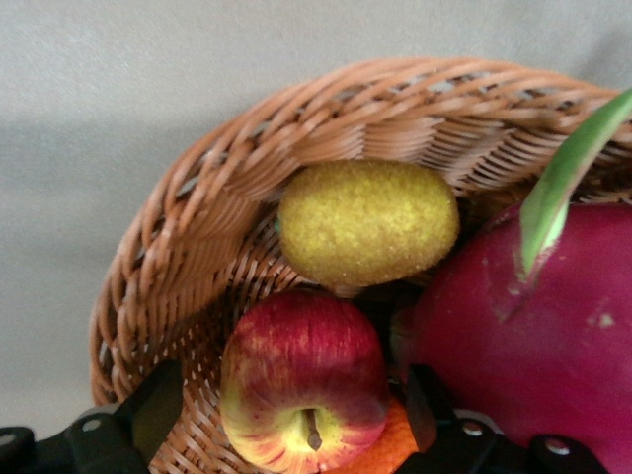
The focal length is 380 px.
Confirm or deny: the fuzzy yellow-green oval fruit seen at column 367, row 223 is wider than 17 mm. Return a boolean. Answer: true
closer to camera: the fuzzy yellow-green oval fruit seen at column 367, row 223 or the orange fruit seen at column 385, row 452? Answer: the fuzzy yellow-green oval fruit
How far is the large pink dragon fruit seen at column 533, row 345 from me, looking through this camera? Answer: ~0.103 m
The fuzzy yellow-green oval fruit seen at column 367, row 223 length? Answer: ~0.064 m
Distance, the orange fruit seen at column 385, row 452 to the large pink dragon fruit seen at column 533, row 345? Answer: ~0.085 m
